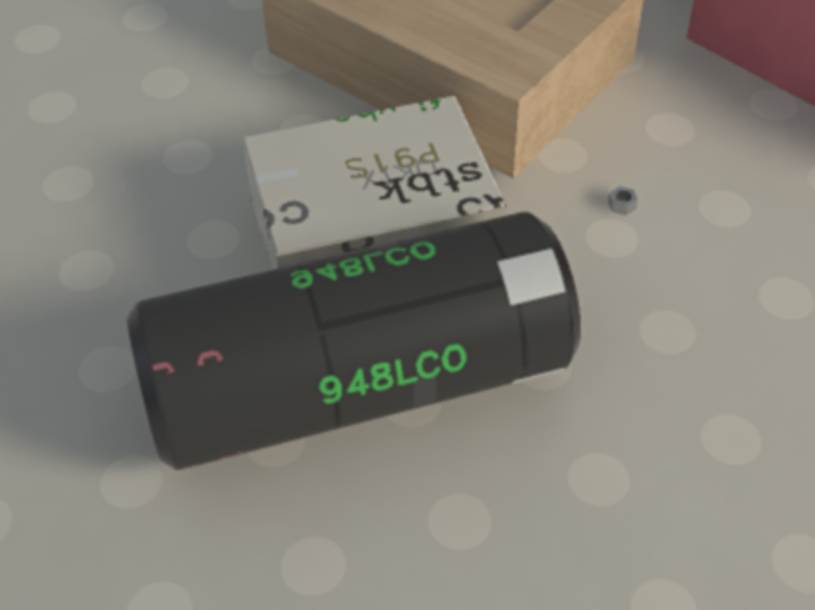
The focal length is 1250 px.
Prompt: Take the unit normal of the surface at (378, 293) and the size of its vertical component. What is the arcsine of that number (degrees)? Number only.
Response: 77

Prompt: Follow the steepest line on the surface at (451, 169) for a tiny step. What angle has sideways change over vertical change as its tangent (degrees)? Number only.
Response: 90

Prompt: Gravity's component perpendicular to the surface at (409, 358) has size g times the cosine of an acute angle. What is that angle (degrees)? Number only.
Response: 60

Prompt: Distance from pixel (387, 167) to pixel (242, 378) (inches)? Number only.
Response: 4.2

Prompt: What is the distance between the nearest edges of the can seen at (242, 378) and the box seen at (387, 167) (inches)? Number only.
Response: 0.3

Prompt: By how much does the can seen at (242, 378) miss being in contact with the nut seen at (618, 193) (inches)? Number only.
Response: 2.1

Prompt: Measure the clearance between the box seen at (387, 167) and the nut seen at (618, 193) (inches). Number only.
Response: 1.9

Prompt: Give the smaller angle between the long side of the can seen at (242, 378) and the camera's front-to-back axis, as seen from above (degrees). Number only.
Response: 74

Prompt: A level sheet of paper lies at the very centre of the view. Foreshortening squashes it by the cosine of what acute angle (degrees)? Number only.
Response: 39

